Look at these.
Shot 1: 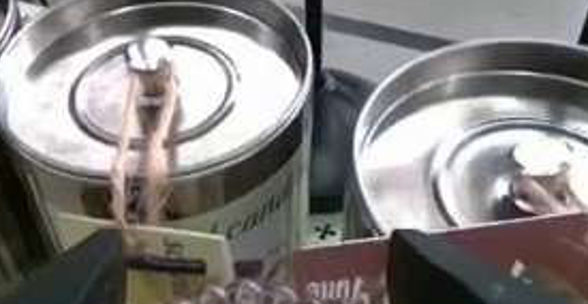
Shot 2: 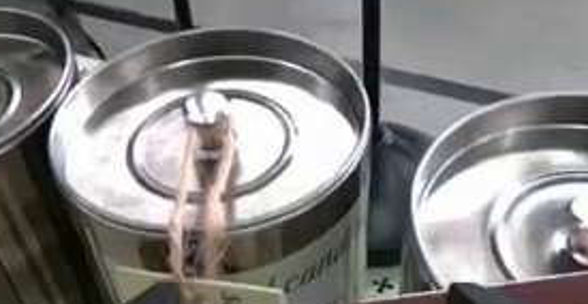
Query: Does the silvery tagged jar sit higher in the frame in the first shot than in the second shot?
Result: yes
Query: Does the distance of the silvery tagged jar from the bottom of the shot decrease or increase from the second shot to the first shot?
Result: increase
